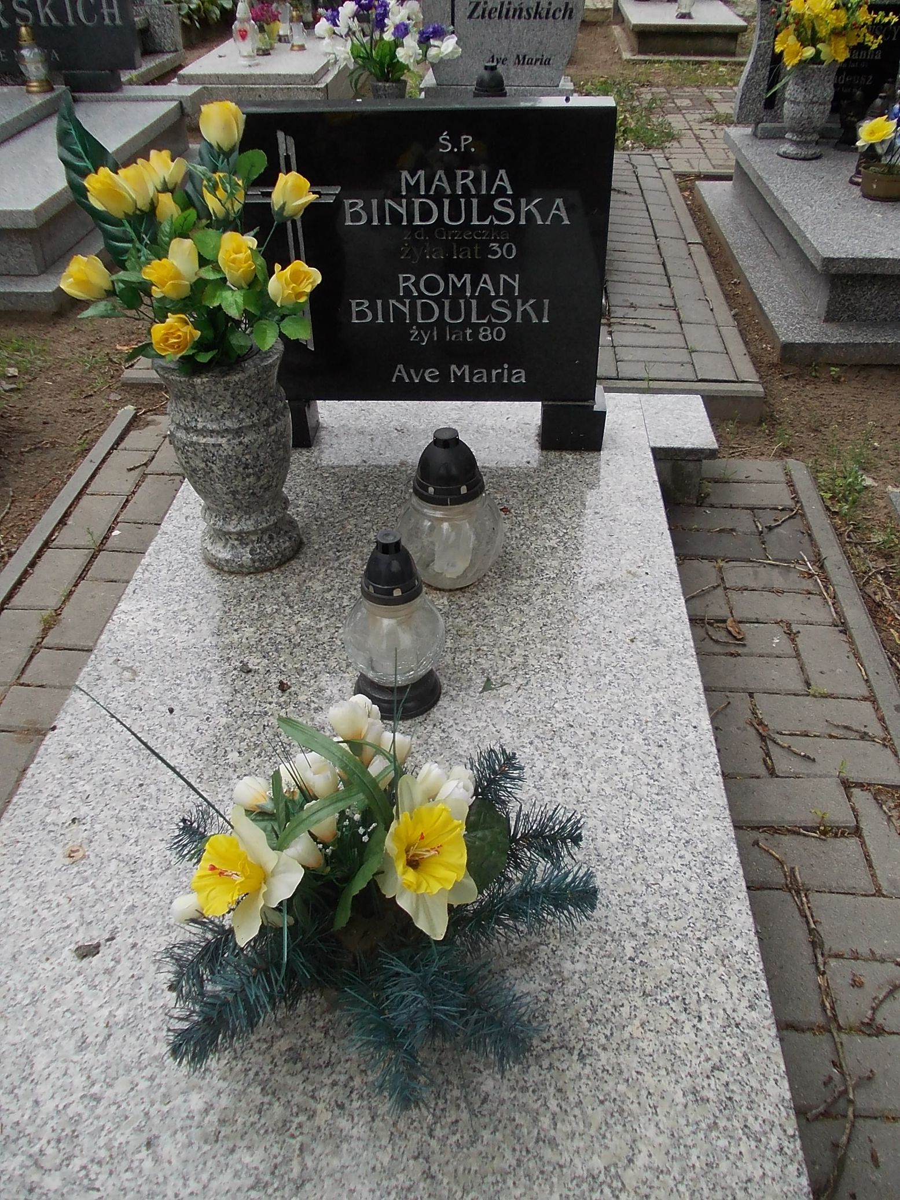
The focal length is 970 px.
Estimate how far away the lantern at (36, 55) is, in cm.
386.5
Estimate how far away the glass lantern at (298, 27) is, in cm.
483.7
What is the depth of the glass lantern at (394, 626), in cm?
130.2
